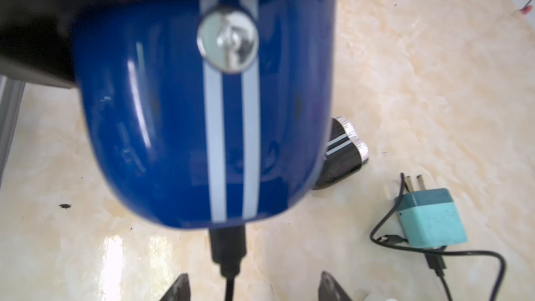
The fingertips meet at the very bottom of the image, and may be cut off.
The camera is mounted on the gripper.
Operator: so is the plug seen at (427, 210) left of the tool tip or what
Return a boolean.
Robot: false
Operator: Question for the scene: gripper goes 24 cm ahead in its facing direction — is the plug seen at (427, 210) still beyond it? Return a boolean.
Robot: false
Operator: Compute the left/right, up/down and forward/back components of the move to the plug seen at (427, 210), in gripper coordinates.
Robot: 15.2 cm right, 3.4 cm down, 9.6 cm forward
